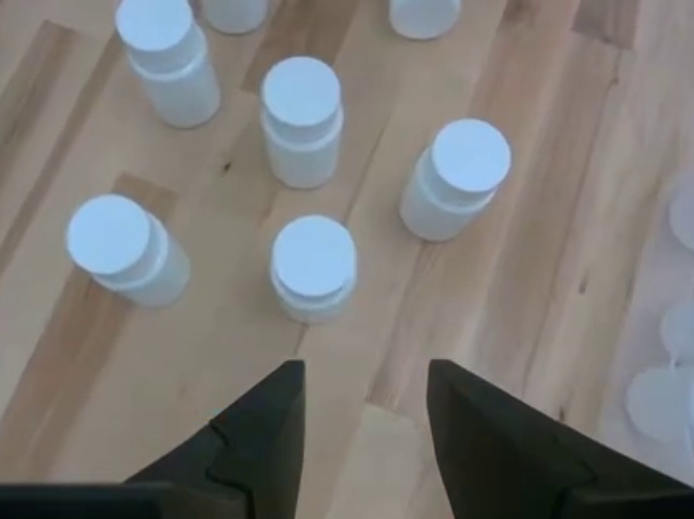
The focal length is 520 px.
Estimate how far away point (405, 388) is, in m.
0.280
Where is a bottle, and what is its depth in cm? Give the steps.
Pixel: (162, 34)
Edge pixels: (136, 71), (206, 46)
Size in the image = √((206 - 136)² + (71 - 46)²) = 74 px
True size ≈ 3.7 cm
Depth = focal length × true size / size in the image = 520 × 3.7 / 74 = 26.0 cm
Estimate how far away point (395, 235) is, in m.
0.296
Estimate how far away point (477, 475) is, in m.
0.079
